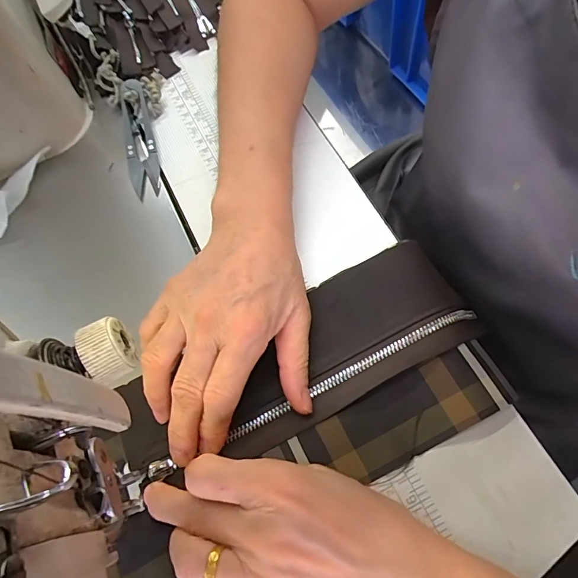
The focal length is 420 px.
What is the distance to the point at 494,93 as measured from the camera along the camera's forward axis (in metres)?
0.211

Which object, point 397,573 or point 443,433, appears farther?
point 443,433

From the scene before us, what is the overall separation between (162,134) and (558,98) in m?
0.259

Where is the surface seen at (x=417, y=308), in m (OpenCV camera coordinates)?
(0.078, 0.012, 0.253)

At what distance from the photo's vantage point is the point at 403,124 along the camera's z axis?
627 mm

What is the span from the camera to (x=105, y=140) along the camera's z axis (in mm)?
323

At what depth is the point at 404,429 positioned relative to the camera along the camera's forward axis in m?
0.232

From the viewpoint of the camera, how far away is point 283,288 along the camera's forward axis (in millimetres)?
233

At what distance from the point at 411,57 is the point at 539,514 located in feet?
1.972

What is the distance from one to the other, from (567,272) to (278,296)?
0.469 feet

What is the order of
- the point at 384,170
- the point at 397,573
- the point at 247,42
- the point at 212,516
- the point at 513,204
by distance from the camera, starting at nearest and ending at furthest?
the point at 397,573 < the point at 212,516 < the point at 513,204 < the point at 247,42 < the point at 384,170

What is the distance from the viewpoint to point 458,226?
25.7 centimetres

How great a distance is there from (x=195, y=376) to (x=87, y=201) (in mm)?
175

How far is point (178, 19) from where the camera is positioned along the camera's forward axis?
339 millimetres

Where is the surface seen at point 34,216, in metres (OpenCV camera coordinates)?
(-0.187, -0.053, 0.305)

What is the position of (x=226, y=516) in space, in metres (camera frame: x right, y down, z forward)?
(-0.028, 0.102, 0.185)

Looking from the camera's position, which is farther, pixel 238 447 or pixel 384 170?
pixel 384 170

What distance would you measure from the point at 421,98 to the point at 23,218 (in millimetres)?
573

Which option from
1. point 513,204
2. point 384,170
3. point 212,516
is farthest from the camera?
point 384,170

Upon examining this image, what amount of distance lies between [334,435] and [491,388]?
3.58 inches

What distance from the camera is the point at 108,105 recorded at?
0.334 metres

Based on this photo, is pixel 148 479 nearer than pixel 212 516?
No

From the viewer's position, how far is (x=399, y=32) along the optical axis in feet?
1.936
